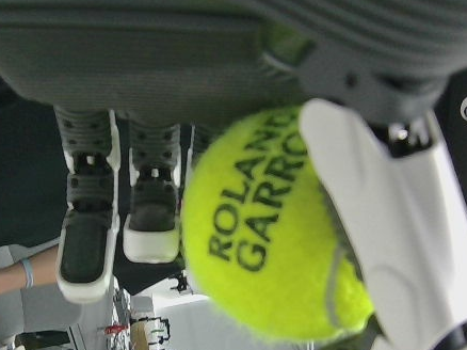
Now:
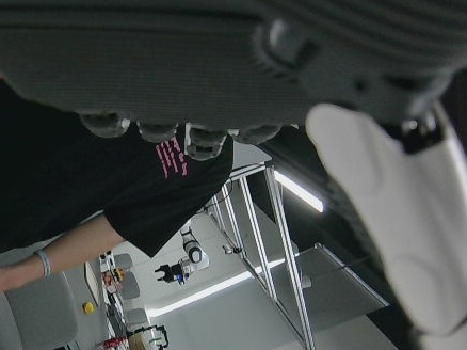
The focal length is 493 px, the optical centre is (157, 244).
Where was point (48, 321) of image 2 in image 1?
[53, 300]
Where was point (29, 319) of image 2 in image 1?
[34, 295]
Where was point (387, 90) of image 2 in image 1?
on the gripper
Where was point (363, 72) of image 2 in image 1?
on the gripper
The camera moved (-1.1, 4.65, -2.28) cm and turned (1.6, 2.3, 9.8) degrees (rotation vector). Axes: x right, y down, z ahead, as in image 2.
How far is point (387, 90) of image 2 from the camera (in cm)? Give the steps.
In image 1: it moves with the camera, so can't triangulate
Depth ~ 8.4 cm
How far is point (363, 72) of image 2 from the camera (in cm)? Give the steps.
In image 1: it moves with the camera, so can't triangulate
Depth ~ 8.1 cm
